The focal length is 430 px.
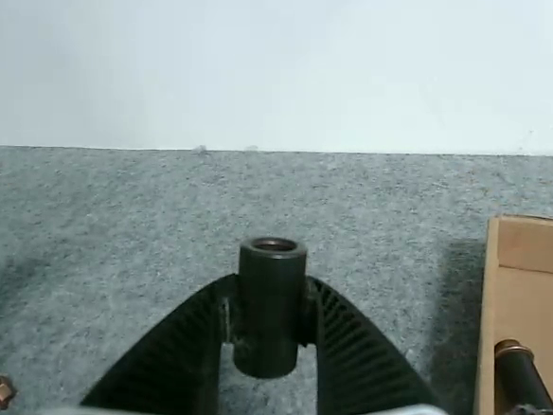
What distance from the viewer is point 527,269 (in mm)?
275

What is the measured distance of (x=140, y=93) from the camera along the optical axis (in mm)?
480

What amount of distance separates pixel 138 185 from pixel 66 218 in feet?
0.243

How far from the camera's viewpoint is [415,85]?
397 millimetres

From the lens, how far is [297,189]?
403mm

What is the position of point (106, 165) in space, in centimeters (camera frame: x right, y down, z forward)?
(-19.3, -4.8, 49.5)

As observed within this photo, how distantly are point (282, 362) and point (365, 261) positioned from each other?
0.194m

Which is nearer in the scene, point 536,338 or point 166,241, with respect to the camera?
point 536,338

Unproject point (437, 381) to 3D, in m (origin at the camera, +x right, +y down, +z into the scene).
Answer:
(0.085, 0.092, 0.224)

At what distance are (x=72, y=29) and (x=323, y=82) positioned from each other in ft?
0.892

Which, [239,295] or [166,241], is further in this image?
[166,241]

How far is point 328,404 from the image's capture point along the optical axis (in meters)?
0.082

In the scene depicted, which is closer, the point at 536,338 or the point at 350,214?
the point at 536,338

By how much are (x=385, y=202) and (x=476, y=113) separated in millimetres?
129

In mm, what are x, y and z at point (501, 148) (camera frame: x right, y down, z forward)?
(219, -58, 409)

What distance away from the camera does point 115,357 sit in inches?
10.46

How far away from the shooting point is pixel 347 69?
1.331 feet

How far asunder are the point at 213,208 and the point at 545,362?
27.5 cm

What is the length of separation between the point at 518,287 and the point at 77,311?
295 mm

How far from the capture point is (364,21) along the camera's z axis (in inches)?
14.91

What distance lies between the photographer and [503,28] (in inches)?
13.91

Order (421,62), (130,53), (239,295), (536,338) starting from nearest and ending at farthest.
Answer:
(239,295)
(536,338)
(421,62)
(130,53)

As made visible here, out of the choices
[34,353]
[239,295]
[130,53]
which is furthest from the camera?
[130,53]
